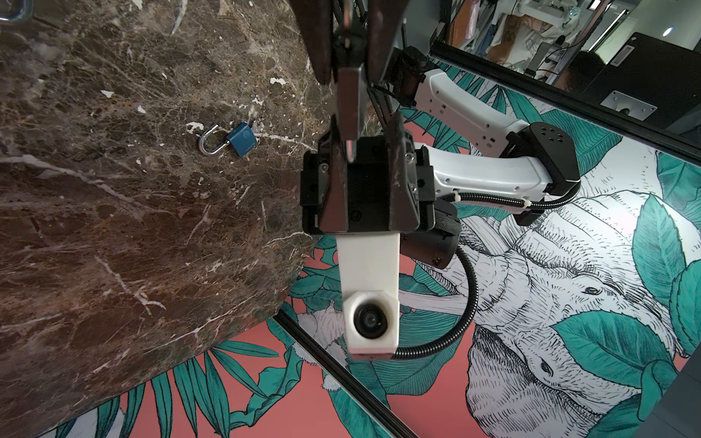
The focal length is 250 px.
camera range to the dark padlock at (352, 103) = 9 centimetres
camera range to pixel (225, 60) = 29 centimetres
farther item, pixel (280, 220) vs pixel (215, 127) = pixel (280, 220)
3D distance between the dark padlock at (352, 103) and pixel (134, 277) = 41 centimetres
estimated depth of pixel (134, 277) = 34 centimetres
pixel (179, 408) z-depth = 50 centimetres
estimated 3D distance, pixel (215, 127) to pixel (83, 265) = 21 centimetres
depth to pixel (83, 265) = 28 centimetres
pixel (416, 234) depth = 25 centimetres
